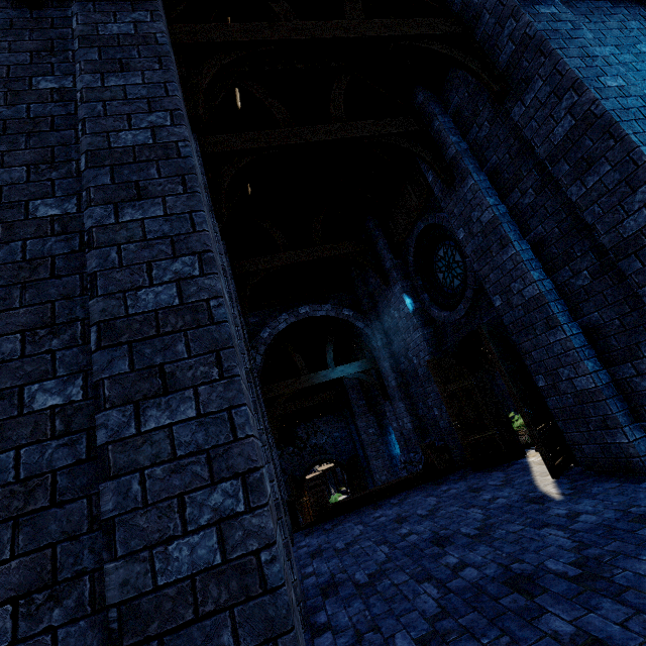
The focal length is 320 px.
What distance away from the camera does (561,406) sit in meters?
4.99

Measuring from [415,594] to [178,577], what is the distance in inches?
102

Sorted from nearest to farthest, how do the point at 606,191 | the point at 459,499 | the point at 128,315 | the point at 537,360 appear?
the point at 128,315 < the point at 606,191 < the point at 537,360 < the point at 459,499

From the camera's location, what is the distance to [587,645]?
195 centimetres

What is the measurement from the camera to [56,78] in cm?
317

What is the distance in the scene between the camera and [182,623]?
153 centimetres

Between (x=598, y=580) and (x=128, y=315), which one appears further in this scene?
(x=598, y=580)

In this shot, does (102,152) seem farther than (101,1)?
No

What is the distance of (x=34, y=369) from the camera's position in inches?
84.3

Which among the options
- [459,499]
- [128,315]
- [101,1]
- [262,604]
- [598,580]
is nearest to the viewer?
[262,604]

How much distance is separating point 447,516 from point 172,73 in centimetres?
651

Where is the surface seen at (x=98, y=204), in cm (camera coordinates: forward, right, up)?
(234, -163, 86)

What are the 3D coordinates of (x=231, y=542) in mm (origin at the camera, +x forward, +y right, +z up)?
(1671, -473, -1136)

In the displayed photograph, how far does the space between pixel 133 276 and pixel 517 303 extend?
551 cm

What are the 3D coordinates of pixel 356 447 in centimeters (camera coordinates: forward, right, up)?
(1889, 198, -729)

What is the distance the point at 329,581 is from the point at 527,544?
2319mm

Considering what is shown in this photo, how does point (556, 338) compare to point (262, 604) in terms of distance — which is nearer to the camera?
point (262, 604)

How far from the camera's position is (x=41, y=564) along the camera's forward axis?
1771 millimetres

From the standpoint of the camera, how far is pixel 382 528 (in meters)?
5.38

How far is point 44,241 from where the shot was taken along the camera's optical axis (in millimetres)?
2496

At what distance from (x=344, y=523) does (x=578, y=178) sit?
685 centimetres

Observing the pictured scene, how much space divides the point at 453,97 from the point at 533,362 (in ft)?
16.5

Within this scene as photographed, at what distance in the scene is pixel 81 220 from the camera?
103 inches
